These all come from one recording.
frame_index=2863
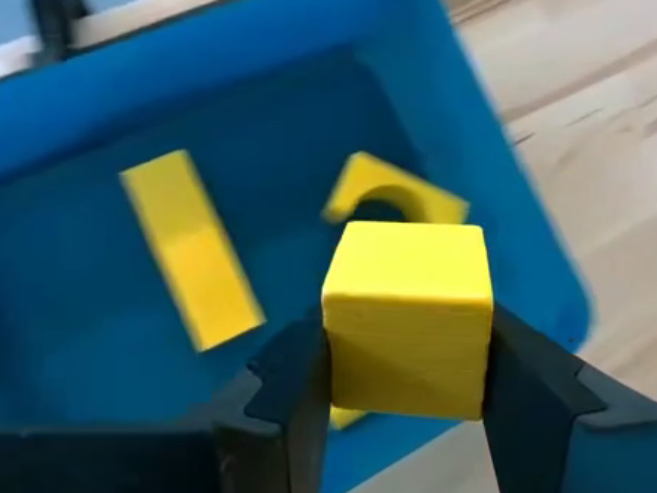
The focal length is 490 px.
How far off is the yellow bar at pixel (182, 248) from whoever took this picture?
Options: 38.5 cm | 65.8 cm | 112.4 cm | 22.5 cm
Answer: 22.5 cm
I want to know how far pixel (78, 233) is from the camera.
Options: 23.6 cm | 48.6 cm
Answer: 23.6 cm
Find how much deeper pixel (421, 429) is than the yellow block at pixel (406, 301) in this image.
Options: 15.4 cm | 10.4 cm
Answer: 10.4 cm
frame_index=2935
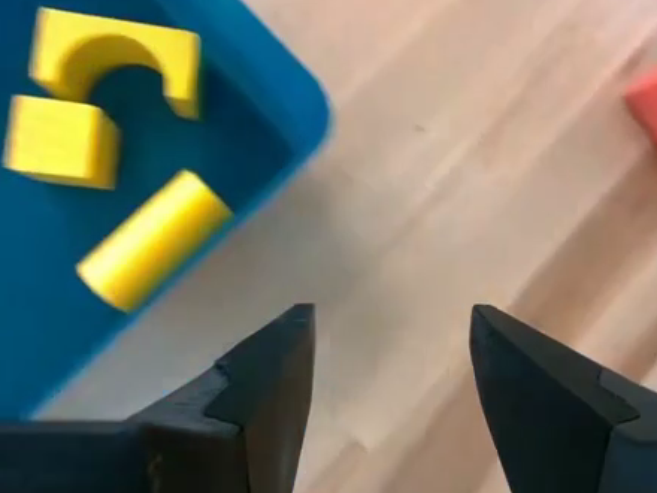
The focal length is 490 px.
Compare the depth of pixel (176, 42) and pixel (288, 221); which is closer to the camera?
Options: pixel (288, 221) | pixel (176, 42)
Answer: pixel (176, 42)
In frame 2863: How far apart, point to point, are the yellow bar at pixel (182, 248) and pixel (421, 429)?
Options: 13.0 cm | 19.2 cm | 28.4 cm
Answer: 13.0 cm
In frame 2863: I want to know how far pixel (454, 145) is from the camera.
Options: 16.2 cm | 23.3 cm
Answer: 23.3 cm
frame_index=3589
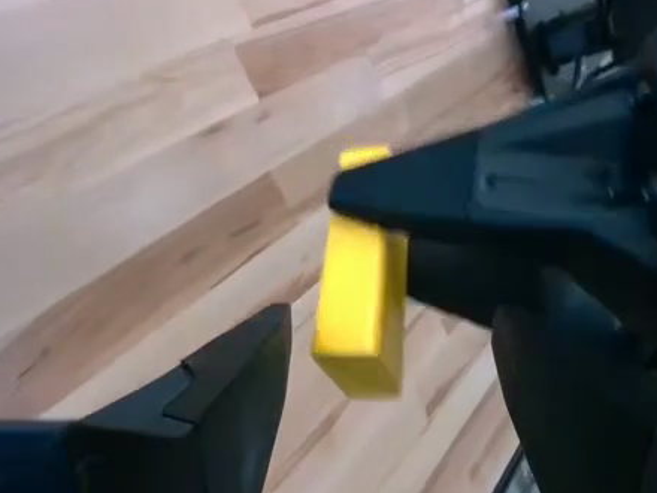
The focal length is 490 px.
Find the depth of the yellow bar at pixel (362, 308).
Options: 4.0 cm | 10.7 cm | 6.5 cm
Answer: 10.7 cm
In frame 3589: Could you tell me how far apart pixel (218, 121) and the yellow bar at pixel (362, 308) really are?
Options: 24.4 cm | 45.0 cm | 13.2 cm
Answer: 24.4 cm
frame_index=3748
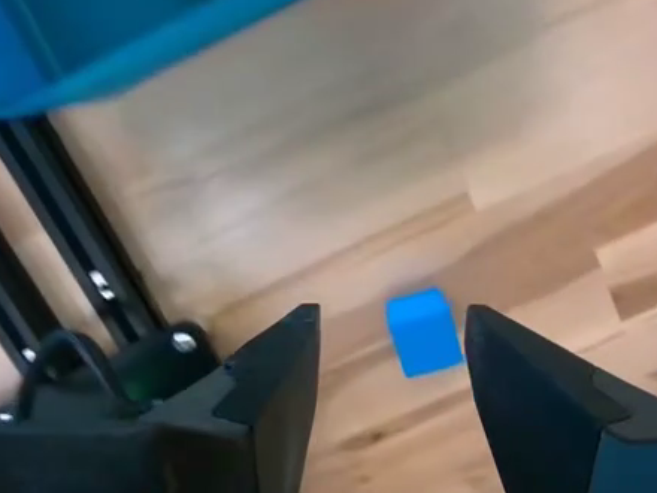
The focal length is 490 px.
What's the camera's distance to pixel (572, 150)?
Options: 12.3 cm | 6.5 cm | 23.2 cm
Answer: 23.2 cm
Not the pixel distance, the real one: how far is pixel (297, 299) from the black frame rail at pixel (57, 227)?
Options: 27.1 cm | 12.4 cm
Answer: 12.4 cm
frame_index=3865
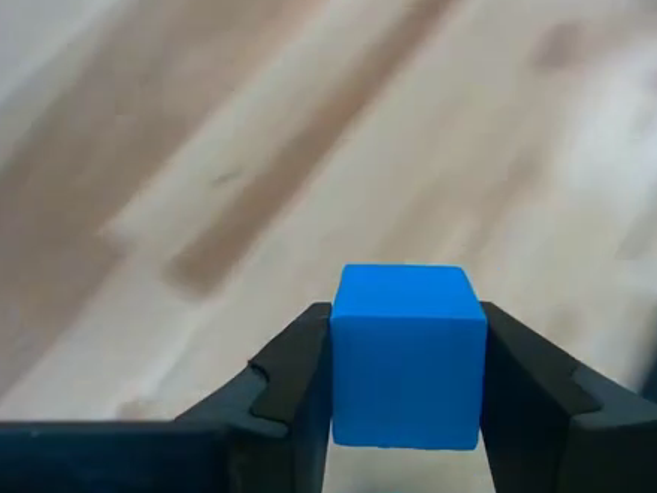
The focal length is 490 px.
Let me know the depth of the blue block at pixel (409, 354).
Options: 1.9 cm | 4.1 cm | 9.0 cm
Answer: 9.0 cm
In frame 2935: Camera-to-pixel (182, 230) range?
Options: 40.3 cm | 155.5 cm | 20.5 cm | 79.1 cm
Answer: 20.5 cm
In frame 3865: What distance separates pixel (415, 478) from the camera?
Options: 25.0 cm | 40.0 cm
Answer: 25.0 cm
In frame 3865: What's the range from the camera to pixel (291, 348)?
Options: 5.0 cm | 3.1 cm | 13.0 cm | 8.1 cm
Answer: 8.1 cm
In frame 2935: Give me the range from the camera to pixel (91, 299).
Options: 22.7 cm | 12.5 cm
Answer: 22.7 cm
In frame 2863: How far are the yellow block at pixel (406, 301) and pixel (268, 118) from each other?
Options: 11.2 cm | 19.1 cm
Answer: 19.1 cm
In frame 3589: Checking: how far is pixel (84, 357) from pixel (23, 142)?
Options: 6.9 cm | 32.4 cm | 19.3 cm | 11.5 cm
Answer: 11.5 cm
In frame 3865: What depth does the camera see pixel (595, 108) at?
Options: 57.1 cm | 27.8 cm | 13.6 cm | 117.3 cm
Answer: 27.8 cm
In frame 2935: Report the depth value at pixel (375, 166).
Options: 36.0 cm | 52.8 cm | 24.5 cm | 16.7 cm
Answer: 24.5 cm
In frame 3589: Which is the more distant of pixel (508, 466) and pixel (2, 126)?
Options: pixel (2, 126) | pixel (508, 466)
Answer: pixel (508, 466)
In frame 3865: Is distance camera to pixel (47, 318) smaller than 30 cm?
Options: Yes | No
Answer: Yes
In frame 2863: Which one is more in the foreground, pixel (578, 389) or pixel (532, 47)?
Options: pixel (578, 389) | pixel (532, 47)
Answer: pixel (578, 389)
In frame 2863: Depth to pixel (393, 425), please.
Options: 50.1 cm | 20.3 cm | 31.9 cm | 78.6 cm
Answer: 20.3 cm
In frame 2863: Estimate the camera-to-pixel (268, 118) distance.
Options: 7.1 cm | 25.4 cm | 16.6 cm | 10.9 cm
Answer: 25.4 cm
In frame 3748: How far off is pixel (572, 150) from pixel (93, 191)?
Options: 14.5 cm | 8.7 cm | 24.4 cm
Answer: 24.4 cm
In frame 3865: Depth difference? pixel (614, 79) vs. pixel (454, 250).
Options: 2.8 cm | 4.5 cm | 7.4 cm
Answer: 4.5 cm
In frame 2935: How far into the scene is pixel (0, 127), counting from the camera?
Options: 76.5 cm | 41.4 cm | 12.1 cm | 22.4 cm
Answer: 22.4 cm
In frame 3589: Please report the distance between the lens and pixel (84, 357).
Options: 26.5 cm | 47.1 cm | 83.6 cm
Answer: 26.5 cm
